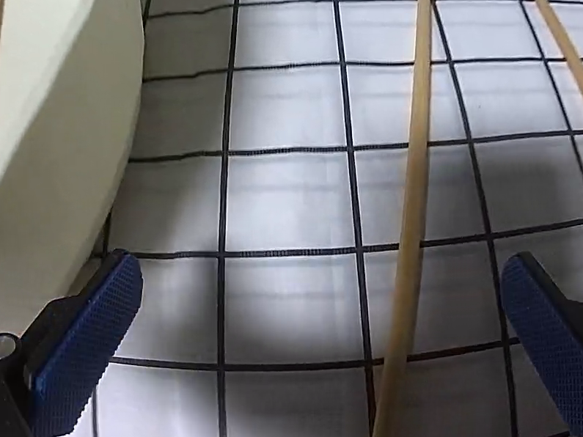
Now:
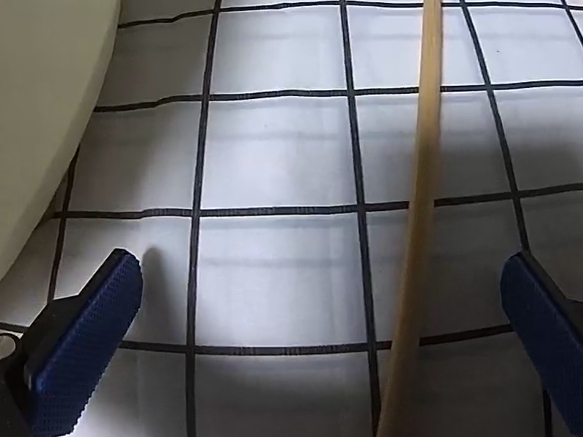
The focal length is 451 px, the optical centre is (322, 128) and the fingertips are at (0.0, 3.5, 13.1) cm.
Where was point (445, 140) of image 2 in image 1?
[431, 188]
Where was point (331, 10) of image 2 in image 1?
[333, 70]
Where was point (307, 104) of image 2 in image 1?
[313, 159]
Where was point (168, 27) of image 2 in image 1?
[188, 83]
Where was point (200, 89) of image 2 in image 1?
[220, 145]
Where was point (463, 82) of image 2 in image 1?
[447, 137]
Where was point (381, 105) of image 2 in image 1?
[376, 159]
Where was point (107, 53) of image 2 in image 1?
[136, 108]
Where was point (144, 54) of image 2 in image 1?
[167, 109]
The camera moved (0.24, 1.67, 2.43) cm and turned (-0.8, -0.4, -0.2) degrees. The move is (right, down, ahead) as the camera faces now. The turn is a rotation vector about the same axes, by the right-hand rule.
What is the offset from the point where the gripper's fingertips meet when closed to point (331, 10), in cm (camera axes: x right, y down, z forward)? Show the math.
Same point in image 1: (333, 70)
Lens distortion: small
Corrected for the turn = (333, 70) rotated by (0.8, 0.4, 0.2) degrees = (336, 64)
Shift in y = 64 - 10 = 54 px
Pixels from centre = 64 - 128 = -64 px
Depth = (focal length · move down - pixels from centre · move ahead) / shift = (451 · 1.67 - (-64) · 2.43) / 54 = (753.17 - (-155.52)) / 54 = 908.69 / 54 = 16.8 cm
Right of the camera = (x - centre x) · depth / focal length = (331 - 322) · 16.8 / 451 = 0.3 cm
Down from the camera = (y - centre y) · depth / focal length = (10 - 128) · 16.8 / 451 = -4.4 cm
Offset = (right, down, depth) - fingertips = (0.3, -4.4, 16.8) - (0.0, 3.5, 13.1) = (0.3, -7.9, 3.7) cm
Would closing now pinch that exact spot? no
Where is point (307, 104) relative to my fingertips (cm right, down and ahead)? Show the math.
Same point in image 1: (313, 159)
Lens distortion: small
Corrected for the turn = (313, 159) rotated by (0.8, 0.4, 0.2) degrees = (316, 153)
Shift in y = 153 - 104 = 49 px
Pixels from centre = 153 - 128 = 25 px
Depth = (focal length · move down - pixels from centre · move ahead) / shift = (451 · 1.67 - 25 · 2.43) / 49 = (753.17 - 60.75) / 49 = 692.42 / 49 = 14.1 cm
Right of the camera = (x - centre x) · depth / focal length = (307 - 322) · 14.1 / 451 = -0.5 cm
Down from the camera = (y - centre y) · depth / focal length = (104 - 128) · 14.1 / 451 = -0.8 cm
Offset = (right, down, depth) - fingertips = (-0.5, -0.8, 14.1) - (0.0, 3.5, 13.1) = (-0.5, -4.3, 1.0) cm
Would closing now pinch that exact spot? no
